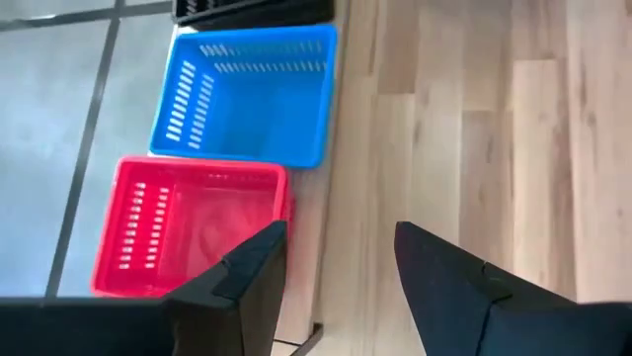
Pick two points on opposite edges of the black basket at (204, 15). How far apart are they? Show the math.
True size ≈ 16.1 cm
Edges: (173, 15), (334, 15)
Size in pixels = 334 − 173 = 161 px
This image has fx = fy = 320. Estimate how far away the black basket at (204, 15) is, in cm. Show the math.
Depth = focal length × true size ÷ size in pixels = 320 × 16.1 ÷ 161 = 32.0 cm
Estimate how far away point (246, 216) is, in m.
0.301
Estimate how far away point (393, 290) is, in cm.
29.2
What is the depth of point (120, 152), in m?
1.547
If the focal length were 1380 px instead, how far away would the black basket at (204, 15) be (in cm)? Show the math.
Depth = focal length × true size ÷ size in pixels = 1380 × 16.1 ÷ 161 = 138.0 cm
